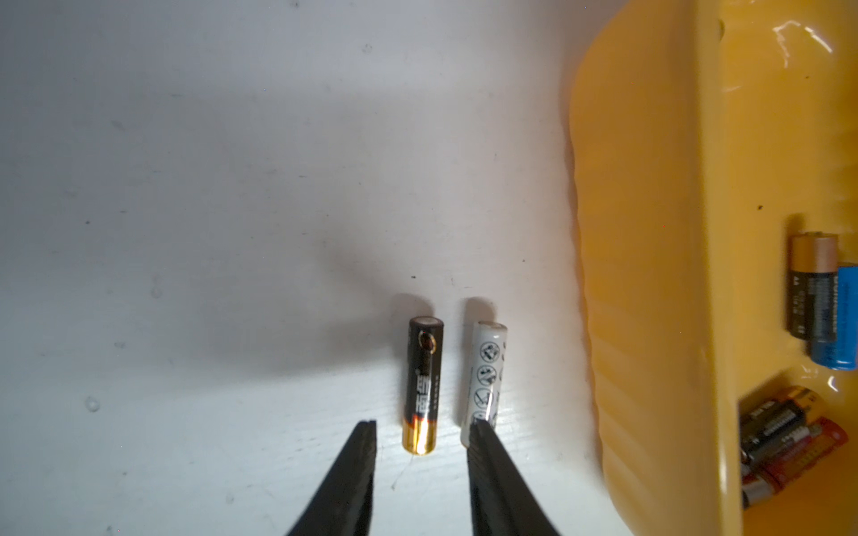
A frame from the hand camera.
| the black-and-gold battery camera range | 116 mm |
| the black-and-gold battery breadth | 13 mm |
